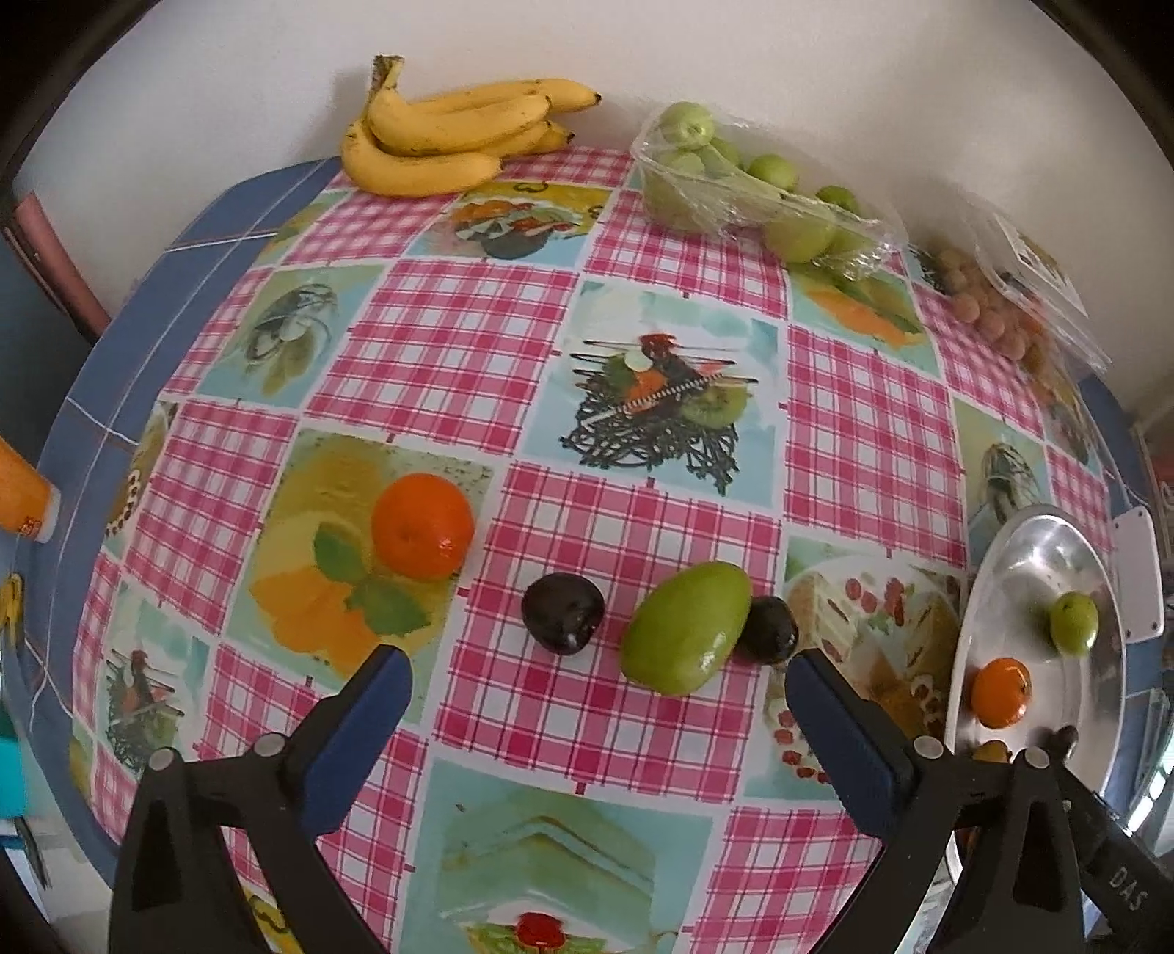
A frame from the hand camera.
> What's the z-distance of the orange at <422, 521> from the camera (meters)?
About 0.154 meters from the camera.
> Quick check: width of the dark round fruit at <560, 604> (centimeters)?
It's about 2.9 centimeters across.
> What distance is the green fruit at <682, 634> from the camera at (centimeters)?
Roughly 14.3 centimeters from the viewpoint.
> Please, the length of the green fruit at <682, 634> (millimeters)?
I'd guess 51 millimeters.
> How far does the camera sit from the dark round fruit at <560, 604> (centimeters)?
The depth is 15.6 centimeters.
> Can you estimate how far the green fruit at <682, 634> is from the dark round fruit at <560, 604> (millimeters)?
Best guess: 44 millimeters.
